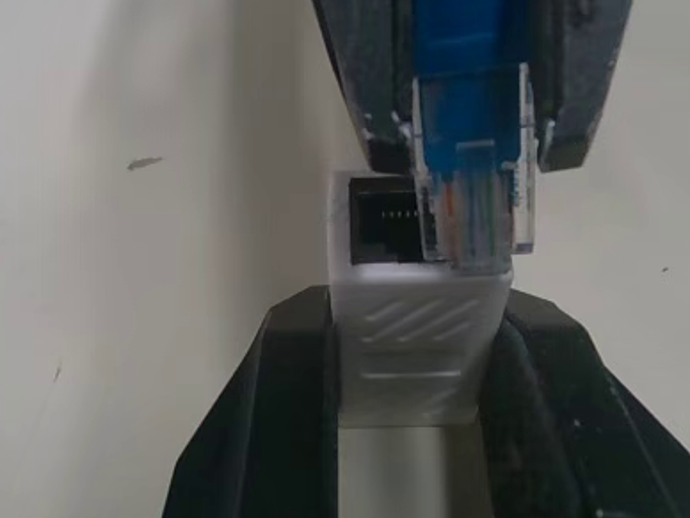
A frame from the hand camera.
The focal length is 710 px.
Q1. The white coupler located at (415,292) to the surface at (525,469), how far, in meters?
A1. Approx. 0.021 m

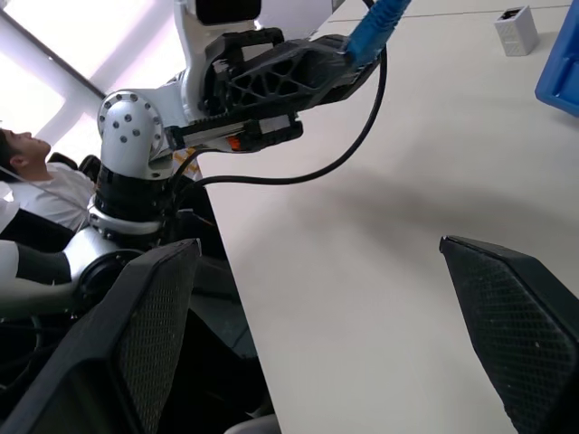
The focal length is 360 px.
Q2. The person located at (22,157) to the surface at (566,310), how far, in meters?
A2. Approx. 1.313 m

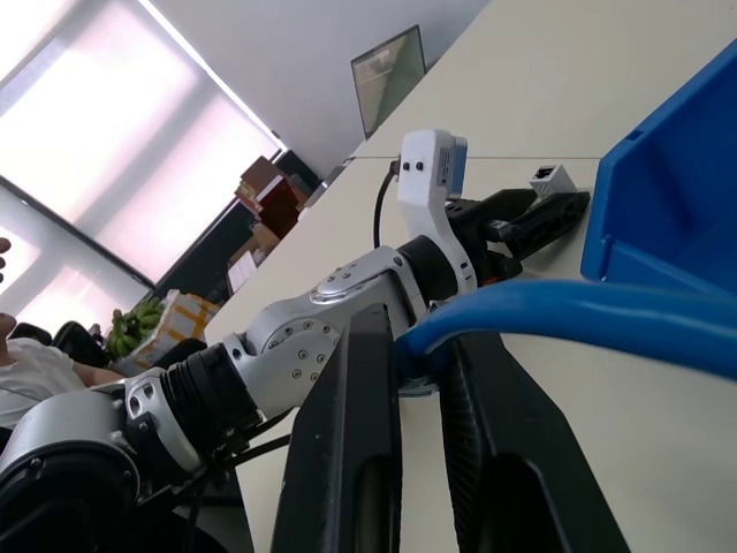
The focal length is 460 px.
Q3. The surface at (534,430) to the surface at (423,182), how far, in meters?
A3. Approx. 0.214 m

